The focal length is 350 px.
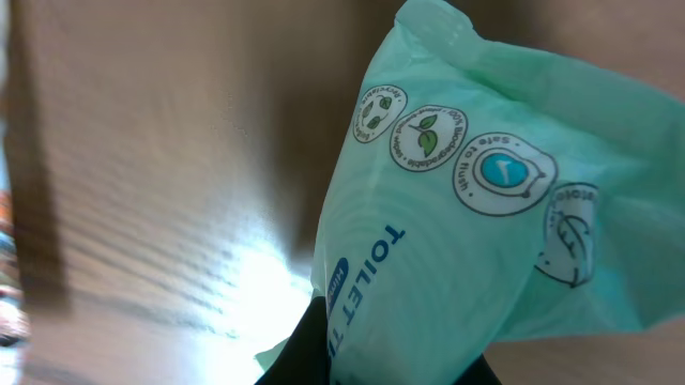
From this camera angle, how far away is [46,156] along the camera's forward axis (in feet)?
0.481

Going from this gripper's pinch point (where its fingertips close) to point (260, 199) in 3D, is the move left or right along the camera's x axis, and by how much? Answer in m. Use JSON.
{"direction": "left", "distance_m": 0.037}

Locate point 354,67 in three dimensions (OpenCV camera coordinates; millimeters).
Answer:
(4, -54, 150)

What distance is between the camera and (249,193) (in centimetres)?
15.5

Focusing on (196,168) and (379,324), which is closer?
(379,324)

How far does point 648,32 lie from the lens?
15.9 centimetres

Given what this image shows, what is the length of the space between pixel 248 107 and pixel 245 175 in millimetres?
30

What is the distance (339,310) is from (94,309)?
14.7 cm

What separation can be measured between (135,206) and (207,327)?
6.5cm

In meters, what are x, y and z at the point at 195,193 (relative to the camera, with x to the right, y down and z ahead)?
(-0.066, 0.000, 0.154)

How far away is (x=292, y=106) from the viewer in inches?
5.95

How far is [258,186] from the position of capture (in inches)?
6.10

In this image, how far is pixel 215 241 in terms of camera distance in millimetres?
157

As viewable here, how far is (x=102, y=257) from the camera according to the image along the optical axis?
0.506 feet

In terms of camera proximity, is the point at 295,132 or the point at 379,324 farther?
the point at 295,132

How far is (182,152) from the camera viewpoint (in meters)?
0.151

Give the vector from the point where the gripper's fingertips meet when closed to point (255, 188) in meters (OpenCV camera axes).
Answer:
(-0.039, -0.036, 0.060)

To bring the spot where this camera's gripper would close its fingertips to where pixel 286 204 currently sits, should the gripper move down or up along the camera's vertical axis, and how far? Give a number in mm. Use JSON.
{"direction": "up", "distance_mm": 28}

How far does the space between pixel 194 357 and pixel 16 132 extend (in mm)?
125

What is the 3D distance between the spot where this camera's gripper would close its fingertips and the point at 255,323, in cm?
8.5

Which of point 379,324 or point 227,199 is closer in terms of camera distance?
point 379,324

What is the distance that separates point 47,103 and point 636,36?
0.858 ft

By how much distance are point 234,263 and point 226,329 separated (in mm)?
33

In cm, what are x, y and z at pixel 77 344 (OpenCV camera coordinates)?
(-12.4, 7.0, 15.9)

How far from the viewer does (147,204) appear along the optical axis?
0.153 metres
